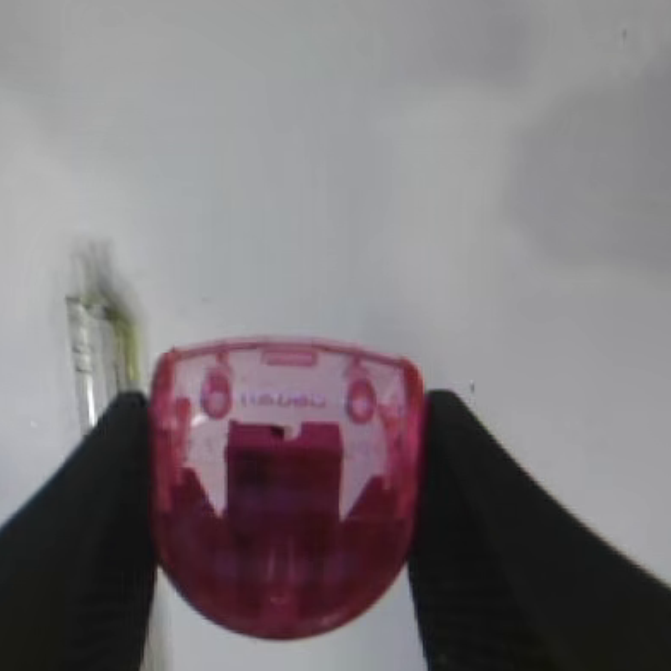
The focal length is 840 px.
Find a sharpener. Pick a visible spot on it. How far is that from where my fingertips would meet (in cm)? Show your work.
Where the fingertips would meet: pixel (279, 413), depth ≈ 12.1 cm
Sharpener: pixel (285, 481), depth ≈ 10.6 cm
Ahead = object depth − fingertip depth = 10.6 − 12.1 = -1.5 cm
Right of the fingertips ≈ 0.1 cm
Down from the fingertips ≈ 0.5 cm
Total distance = √(ahead² + right² + down²) = √((-1.5)² + 0.1² + 0.5²) = 1.6 cm
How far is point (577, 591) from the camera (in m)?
0.071
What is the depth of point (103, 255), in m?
0.224
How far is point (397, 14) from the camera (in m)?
0.210
